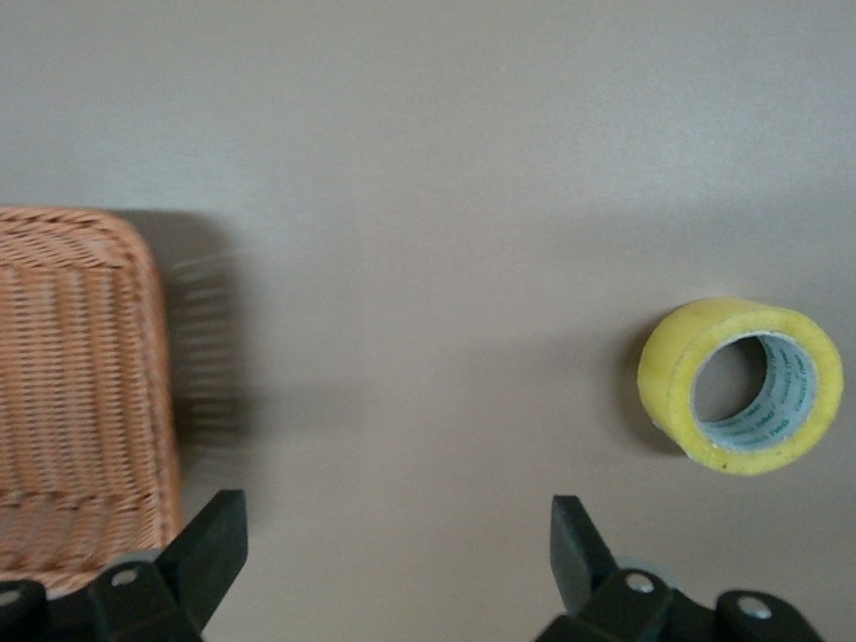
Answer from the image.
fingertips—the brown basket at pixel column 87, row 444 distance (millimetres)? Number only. 322
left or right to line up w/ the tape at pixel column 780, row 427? right
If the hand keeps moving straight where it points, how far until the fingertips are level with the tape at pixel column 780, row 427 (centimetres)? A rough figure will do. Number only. 17
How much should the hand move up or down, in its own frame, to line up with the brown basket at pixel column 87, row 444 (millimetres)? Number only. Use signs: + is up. -43
